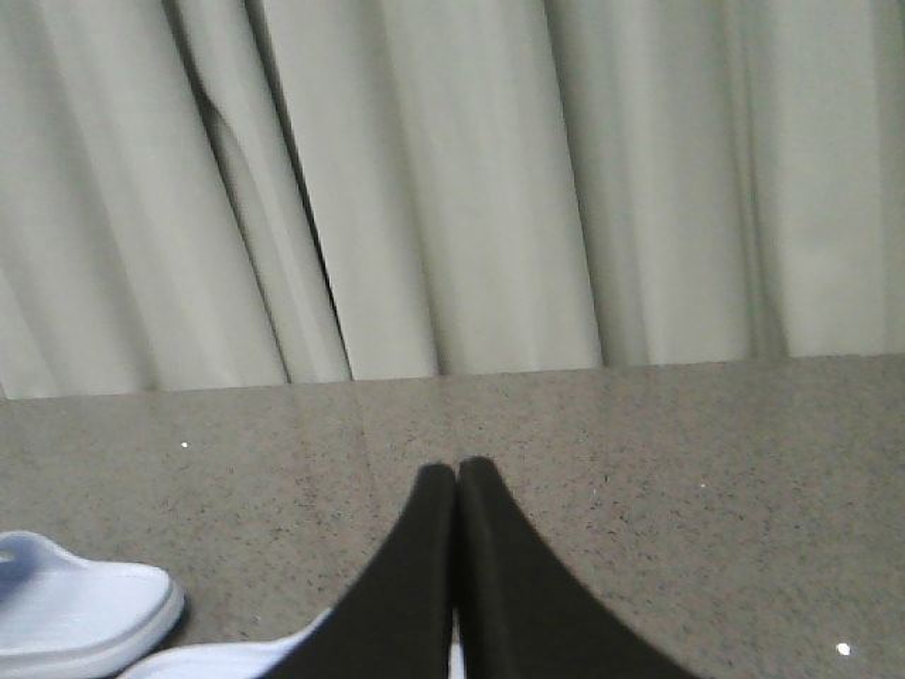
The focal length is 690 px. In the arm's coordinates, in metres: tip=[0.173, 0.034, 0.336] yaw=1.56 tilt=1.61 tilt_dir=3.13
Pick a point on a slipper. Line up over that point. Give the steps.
Slipper: pixel (79, 618)
Where the gripper would land: below the picture
Error right in the picture ≈ -0.273 m
Error up in the picture ≈ 0.261 m
Picture right, in the arm's axes = (cos(yaw), sin(yaw)) = (cos(1.56), sin(1.56)) = (0.011, 1.000)
Picture up, in the arm's axes = (-sin(yaw), cos(yaw)) = (-1.000, 0.011)
Move = error right × picture right + error up × picture up = -0.273 × (0.011, 1.000) + 0.261 × (-1.000, 0.011) = (-0.264, -0.270) m
Goal = tip + move = (0.173, 0.034) + (-0.264, -0.270) = (-0.091, -0.236) m
Length of the move = √((-0.264)² + (-0.270)²) = 0.378 m
Lined up before moving (within 0.02 m)? 0.378 ≥ 0.02, so no
